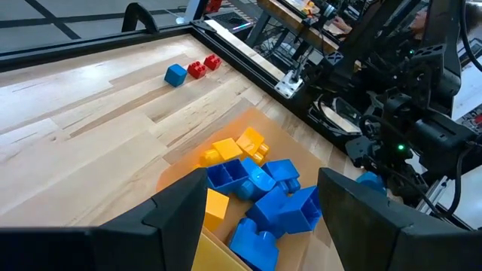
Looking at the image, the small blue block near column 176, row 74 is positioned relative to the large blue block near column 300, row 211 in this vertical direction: up.
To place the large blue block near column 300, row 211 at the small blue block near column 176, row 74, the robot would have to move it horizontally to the left in the image.
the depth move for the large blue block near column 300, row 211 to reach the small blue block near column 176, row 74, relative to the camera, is farther
